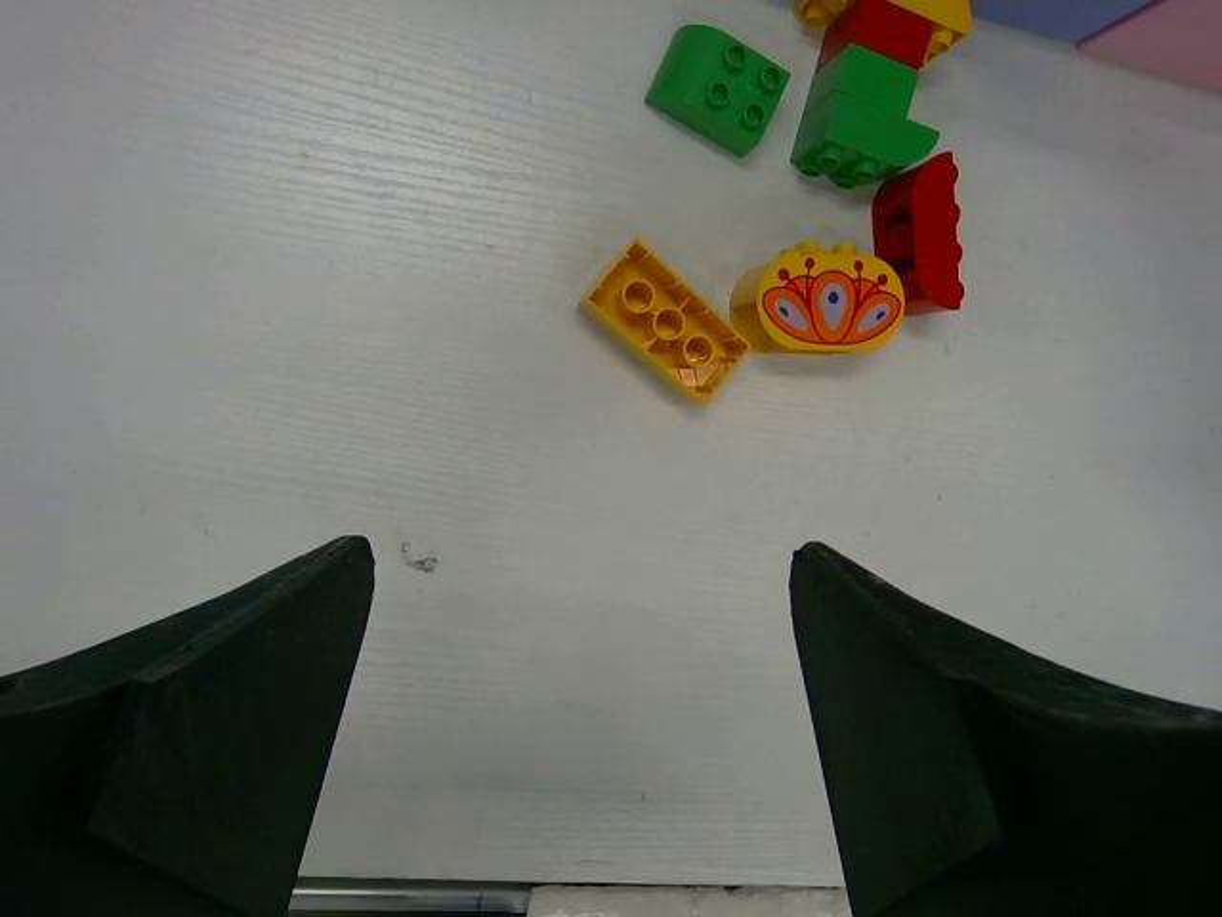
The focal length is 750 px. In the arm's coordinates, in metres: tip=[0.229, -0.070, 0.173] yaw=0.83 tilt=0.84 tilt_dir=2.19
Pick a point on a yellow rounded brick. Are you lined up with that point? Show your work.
Yellow rounded brick: pixel (827, 306)
Spot straight below the gripper: (506, 486)
Offset right in the image ≈ 0.122 m
Offset up in the image ≈ 0.071 m
Image right, in the arm's axes = (cos(yaw), sin(yaw)) = (cos(0.83), sin(0.83)) = (0.675, 0.738)
Image up, in the arm's axes = (-sin(yaw), cos(yaw)) = (-0.738, 0.675)
Move = offset right × image right + offset up × image up = 0.122 × (0.675, 0.738) + 0.071 × (-0.738, 0.675) = (0.030, 0.138) m
Target = tip + move = (0.229, -0.070) + (0.030, 0.138) = (0.259, 0.068) m
Length of the move = √(0.030² + 0.138²) = 0.141 m
Lined up (within 0.02 m)? 0.141 ≥ 0.02, so no
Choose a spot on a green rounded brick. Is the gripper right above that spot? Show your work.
Green rounded brick: pixel (715, 88)
Spot straight below the gripper: (506, 486)
Offset right in the image ≈ 0.079 m
Offset up in the image ≈ 0.154 m
Image right, in the arm's axes = (cos(yaw), sin(yaw)) = (cos(0.83), sin(0.83)) = (0.675, 0.738)
Image up, in the arm's axes = (-sin(yaw), cos(yaw)) = (-0.738, 0.675)
Move = offset right × image right + offset up × image up = 0.079 × (0.675, 0.738) + 0.154 × (-0.738, 0.675) = (-0.060, 0.162) m
Target = tip + move = (0.229, -0.070) + (-0.060, 0.162) = (0.169, 0.092) m
Length of the move = √((-0.060)² + 0.162²) = 0.173 m
Lined up (within 0.02 m)? 0.173 ≥ 0.02, so no
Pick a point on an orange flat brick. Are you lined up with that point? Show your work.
Orange flat brick: pixel (663, 339)
Spot straight below the gripper: (506, 486)
Offset right in the image ≈ 0.058 m
Offset up in the image ≈ 0.058 m
Image right, in the arm's axes = (cos(yaw), sin(yaw)) = (cos(0.83), sin(0.83)) = (0.675, 0.738)
Image up, in the arm's axes = (-sin(yaw), cos(yaw)) = (-0.738, 0.675)
Move = offset right × image right + offset up × image up = 0.058 × (0.675, 0.738) + 0.058 × (-0.738, 0.675) = (-0.004, 0.082) m
Target = tip + move = (0.229, -0.070) + (-0.004, 0.082) = (0.225, 0.012) m
Length of the move = √((-0.004)² + 0.082²) = 0.082 m
Lined up (within 0.02 m)? 0.082 ≥ 0.02, so no
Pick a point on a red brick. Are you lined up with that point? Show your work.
Red brick: pixel (921, 234)
Spot straight below the gripper: (506, 486)
Offset right in the image ≈ 0.162 m
Offset up in the image ≈ 0.100 m
Image right, in the arm's axes = (cos(yaw), sin(yaw)) = (cos(0.83), sin(0.83)) = (0.675, 0.738)
Image up, in the arm's axes = (-sin(yaw), cos(yaw)) = (-0.738, 0.675)
Move = offset right × image right + offset up × image up = 0.162 × (0.675, 0.738) + 0.100 × (-0.738, 0.675) = (0.036, 0.187) m
Target = tip + move = (0.229, -0.070) + (0.036, 0.187) = (0.265, 0.117) m
Length of the move = √(0.036² + 0.187²) = 0.190 m
Lined up (within 0.02 m)? 0.190 ≥ 0.02, so no
